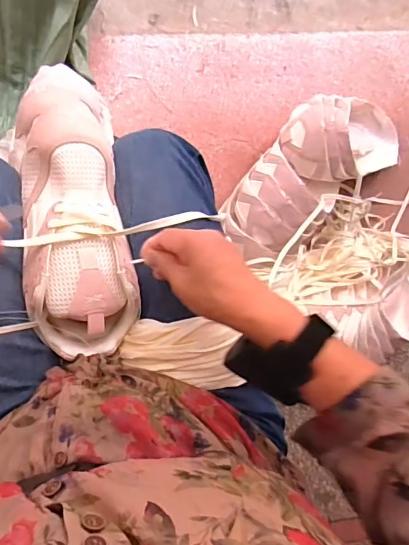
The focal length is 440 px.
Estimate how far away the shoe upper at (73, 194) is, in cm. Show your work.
Edge pixels: (43, 66), (91, 354)
Real span ≈ 29.3 cm
Span in the image = √((91 − 43)² + (354 − 66)²) = 292 px
Distance = focal length × real span ÷ span in the image = 440 × 29.3 ÷ 292 = 44.2 cm
